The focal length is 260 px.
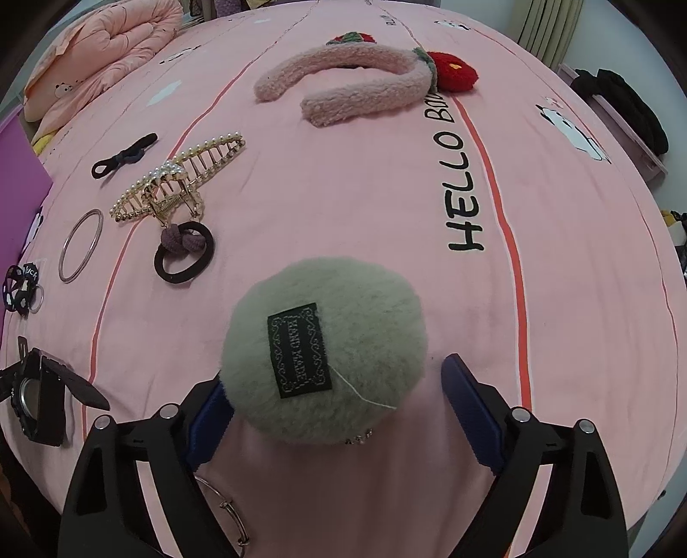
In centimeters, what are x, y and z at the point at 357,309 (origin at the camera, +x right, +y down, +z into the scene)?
(0.3, 0.5, 7.5)

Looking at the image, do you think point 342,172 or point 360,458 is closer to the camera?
point 360,458

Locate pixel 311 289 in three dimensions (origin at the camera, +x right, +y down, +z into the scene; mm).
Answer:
(-10, -1, 78)

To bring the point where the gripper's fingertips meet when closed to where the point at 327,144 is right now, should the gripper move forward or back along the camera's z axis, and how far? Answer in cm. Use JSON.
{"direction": "forward", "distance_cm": 2.8}

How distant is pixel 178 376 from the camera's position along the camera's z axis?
10.5cm

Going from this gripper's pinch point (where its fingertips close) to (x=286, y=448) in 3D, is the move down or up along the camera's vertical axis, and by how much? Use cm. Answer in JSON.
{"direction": "down", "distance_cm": 2.8}

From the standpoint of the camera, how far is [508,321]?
0.114 meters

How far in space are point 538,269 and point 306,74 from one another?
28.2 cm

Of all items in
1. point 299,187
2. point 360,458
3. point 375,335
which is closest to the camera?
point 375,335

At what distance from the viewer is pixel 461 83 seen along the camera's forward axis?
179 millimetres

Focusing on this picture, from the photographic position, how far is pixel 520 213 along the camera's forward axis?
0.138 meters

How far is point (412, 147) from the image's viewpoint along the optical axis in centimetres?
15.7

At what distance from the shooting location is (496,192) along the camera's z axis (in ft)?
0.474

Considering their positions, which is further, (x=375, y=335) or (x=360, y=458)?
(x=360, y=458)

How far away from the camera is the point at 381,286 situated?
0.262 feet

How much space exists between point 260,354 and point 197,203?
117 mm

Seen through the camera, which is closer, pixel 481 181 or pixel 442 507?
pixel 442 507

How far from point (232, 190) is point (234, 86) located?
0.193 m

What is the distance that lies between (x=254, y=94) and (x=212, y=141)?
11.1cm

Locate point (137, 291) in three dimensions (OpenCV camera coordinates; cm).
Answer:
(-12.4, -0.1, 12.1)

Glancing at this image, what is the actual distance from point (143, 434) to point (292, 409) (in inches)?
1.95

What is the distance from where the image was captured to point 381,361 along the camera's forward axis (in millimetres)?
70

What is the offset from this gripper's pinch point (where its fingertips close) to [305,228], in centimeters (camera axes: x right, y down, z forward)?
(-2.2, -7.0, 0.4)

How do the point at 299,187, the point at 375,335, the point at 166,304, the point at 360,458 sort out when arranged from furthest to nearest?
the point at 299,187, the point at 166,304, the point at 360,458, the point at 375,335

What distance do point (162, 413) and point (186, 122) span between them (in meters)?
0.260

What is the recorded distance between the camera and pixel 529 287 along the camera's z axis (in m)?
0.120

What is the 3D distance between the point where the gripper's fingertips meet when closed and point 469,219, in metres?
0.106
